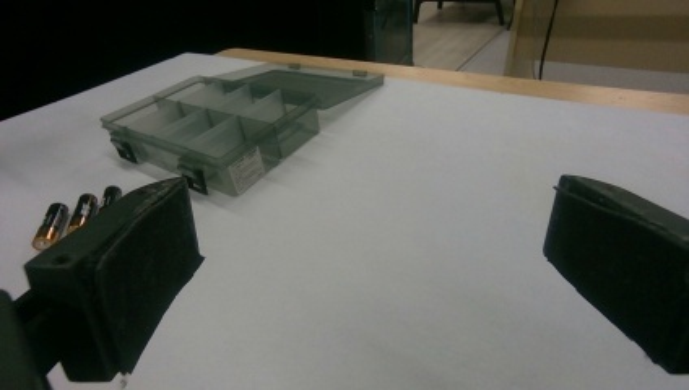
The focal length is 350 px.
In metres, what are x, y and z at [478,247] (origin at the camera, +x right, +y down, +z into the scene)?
(0.086, 0.034, 0.225)

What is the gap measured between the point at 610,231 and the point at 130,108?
446mm

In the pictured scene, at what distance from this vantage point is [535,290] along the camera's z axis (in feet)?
0.64

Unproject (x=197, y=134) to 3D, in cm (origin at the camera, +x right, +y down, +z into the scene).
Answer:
(-15.0, -6.2, 36.1)

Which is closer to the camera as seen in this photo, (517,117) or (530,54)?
(517,117)

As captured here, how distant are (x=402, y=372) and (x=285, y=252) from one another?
0.11 m

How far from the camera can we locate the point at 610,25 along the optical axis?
122.9cm

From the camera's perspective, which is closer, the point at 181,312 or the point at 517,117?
the point at 181,312

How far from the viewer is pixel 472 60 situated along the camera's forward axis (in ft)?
6.80

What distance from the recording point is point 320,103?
14.27 inches

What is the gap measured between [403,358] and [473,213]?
0.12 metres

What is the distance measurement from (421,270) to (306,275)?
0.07m

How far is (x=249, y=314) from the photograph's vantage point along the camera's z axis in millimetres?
204

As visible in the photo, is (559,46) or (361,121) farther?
(559,46)

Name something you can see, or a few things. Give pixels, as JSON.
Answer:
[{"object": "box", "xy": [212, 129]}]

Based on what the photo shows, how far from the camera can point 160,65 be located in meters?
0.67

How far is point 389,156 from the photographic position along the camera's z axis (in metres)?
0.33

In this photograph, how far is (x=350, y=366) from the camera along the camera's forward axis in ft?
0.56
